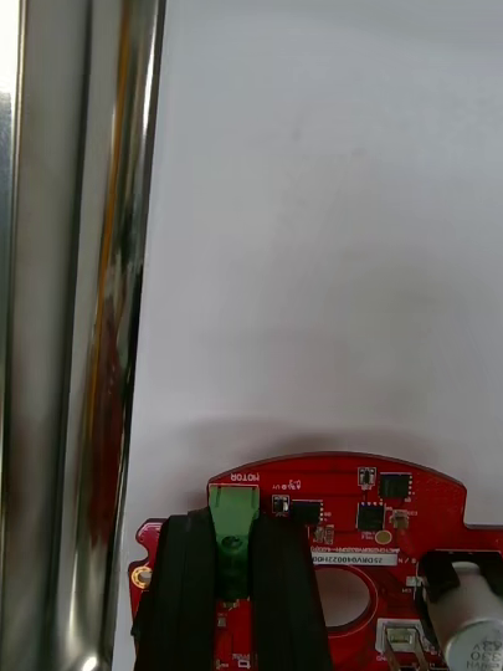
Q1. Estimate the camera's range to the round red circuit board located at (359, 563). Tell me briefly.
A1. It's roughly 4.8 inches from the lens.

Q2. How far apart are the surface at (19, 300) and the round red circuit board located at (359, 563) in real space, point to point? Tell me briefly.
A2. 3.9 inches or so.

Q3. Please report the distance between the lens and the surface at (19, 300). Tell me briefly.
A3. I'd estimate 3.3 inches.

Q4. How far does the camera sit from the surface at (293, 77)? Tell me briefly.
A4. It's 3.9 inches away.

Q5. What is the Euclidean distance between the surface at (360, 452) and the surface at (502, 85)? Tell me briefly.
A5. Around 3.6 inches, point to point.

Q6. If I'm looking through this camera, how far away is the surface at (502, 85)? Tell me briefly.
A6. I'd estimate 4.0 inches.

Q7. Is the surface at (302, 62) nearer than 2.9 inches to the camera or not?
A7. no

Q8. the camera and the surface at (360, 452) less than 2.4 inches apart?
A8. no

